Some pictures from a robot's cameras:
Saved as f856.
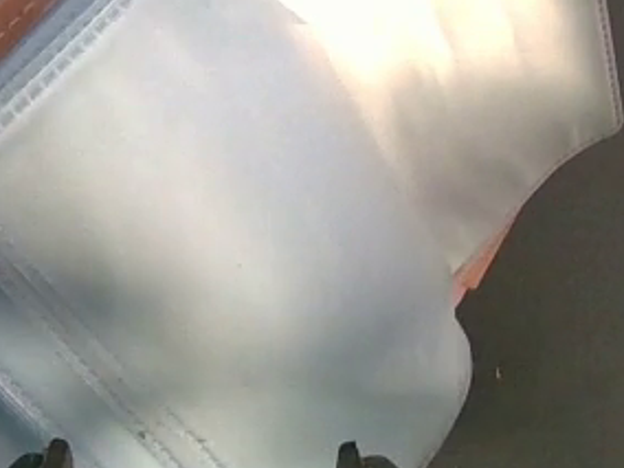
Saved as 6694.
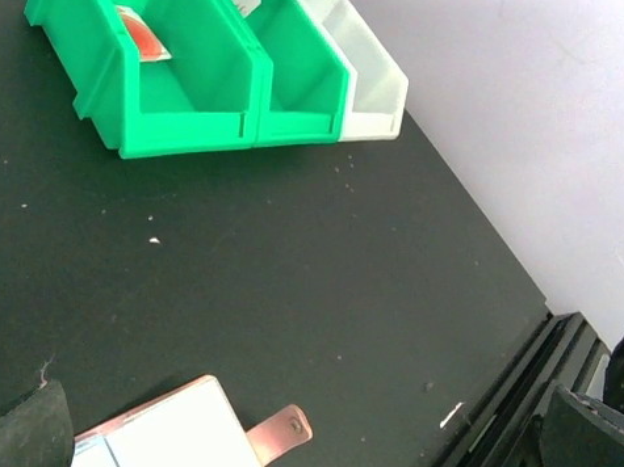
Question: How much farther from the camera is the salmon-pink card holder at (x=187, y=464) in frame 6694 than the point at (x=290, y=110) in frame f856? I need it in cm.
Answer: 13.8

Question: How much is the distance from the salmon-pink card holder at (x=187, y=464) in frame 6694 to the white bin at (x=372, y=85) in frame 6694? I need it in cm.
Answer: 46.8

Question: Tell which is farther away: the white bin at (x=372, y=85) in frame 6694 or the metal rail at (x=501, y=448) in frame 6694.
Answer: white bin

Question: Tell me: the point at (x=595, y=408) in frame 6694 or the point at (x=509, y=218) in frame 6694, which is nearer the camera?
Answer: point at (x=595, y=408) in frame 6694

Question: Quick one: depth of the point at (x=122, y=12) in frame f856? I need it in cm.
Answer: 9.8

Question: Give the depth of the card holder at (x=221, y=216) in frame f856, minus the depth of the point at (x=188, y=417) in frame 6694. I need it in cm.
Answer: -15.6

